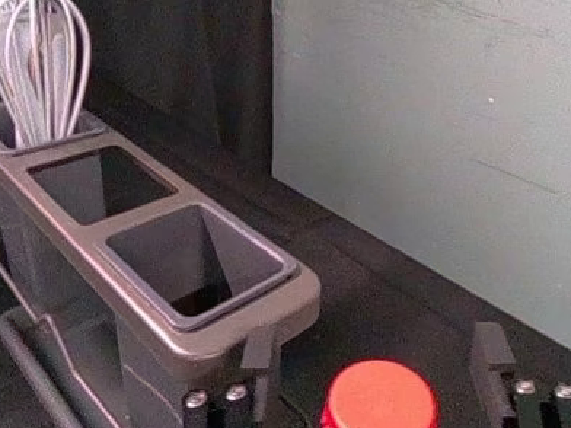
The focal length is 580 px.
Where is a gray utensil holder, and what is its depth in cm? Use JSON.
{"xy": [114, 243], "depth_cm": 22.4}
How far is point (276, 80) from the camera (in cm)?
101.3
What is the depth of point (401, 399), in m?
0.139
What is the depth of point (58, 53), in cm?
27.5
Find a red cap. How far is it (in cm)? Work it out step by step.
Location: (380, 411)
Endpoints: (322, 416), (436, 408)
Size in the image = sqrt((436 - 322)**2 + (416 - 408)**2) = 114 px
True size ~ 2.8 cm
Depth = focal length * true size / size in the image = 580 * 2.8 / 114 = 14.2 cm
